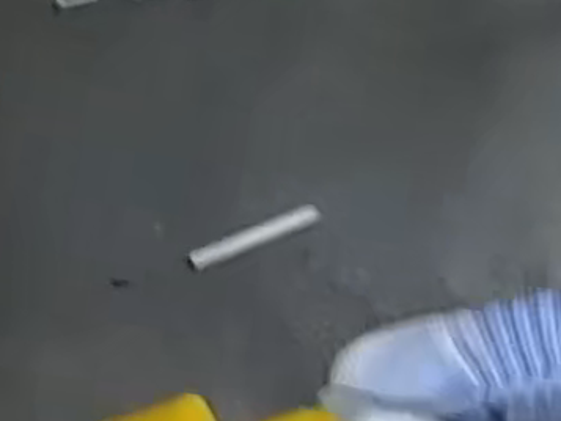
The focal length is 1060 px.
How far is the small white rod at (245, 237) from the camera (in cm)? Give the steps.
Endpoints: (188, 264), (318, 210)
Real span ~ 4.2 cm
Apparent span = sqrt((318 - 188)**2 + (264 - 210)**2) = 141 px
Distance = focal length * real span / apparent span = 1060 * 4.2 / 141 = 31.6 cm
